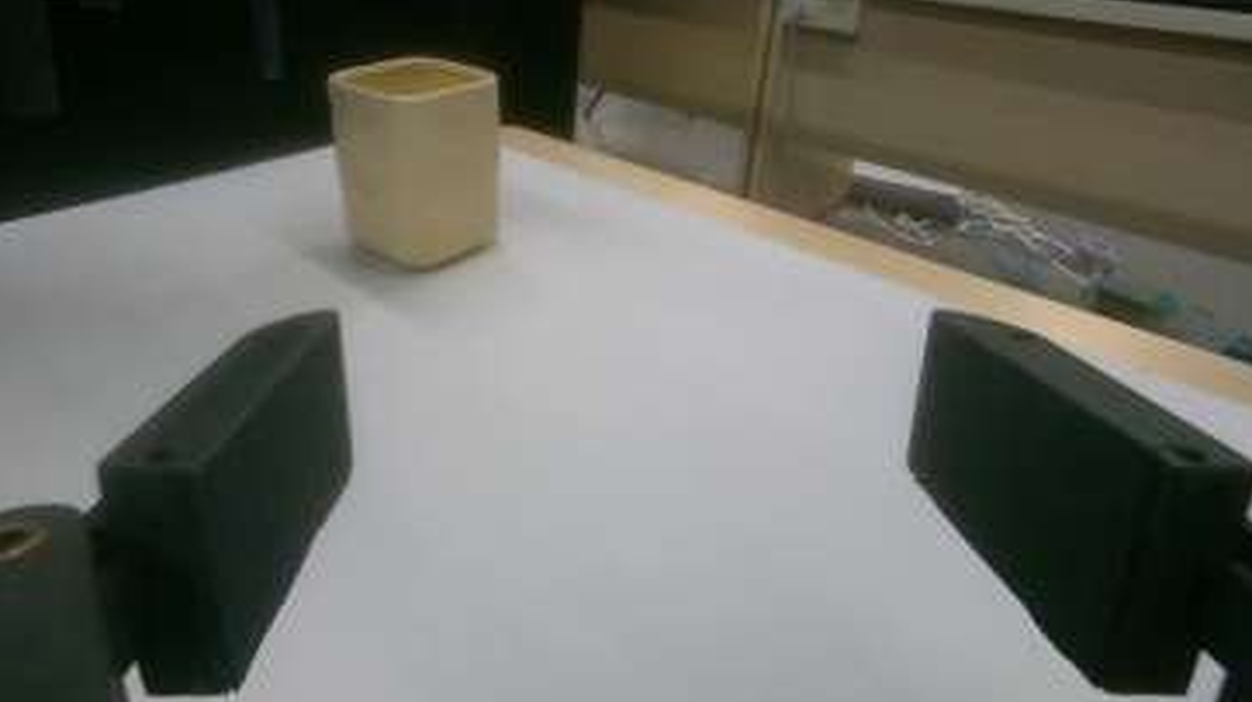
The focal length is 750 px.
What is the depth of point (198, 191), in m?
0.551
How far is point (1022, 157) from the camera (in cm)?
145.1
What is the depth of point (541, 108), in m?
1.402
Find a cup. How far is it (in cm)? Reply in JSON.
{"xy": [423, 167], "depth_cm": 42.1}
